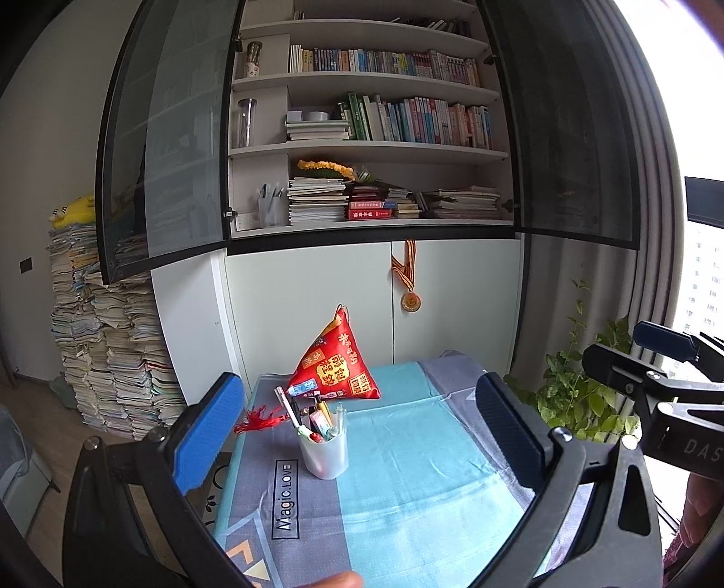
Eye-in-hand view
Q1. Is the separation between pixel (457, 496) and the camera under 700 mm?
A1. Yep.

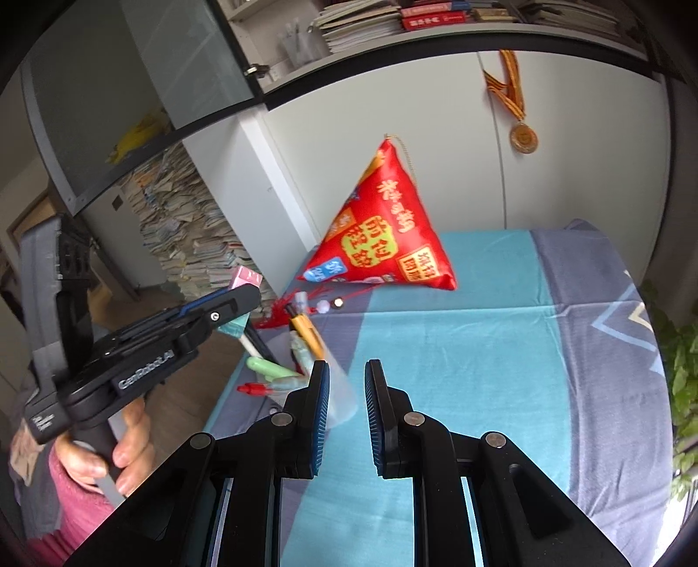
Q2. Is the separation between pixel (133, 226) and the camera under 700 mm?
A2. Nope.

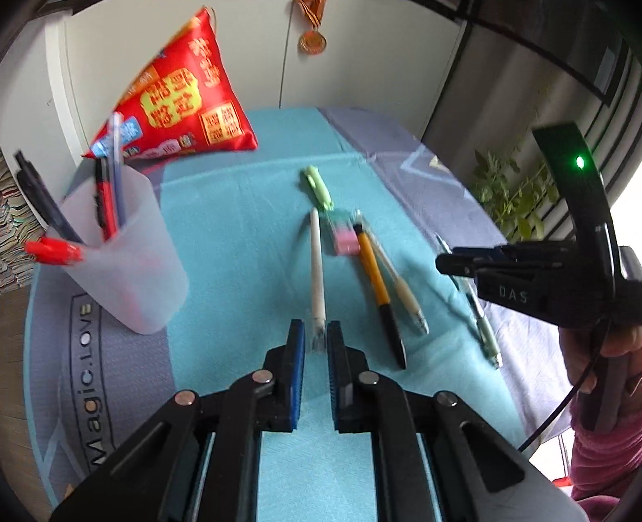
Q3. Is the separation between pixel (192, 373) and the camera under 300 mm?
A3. Yep.

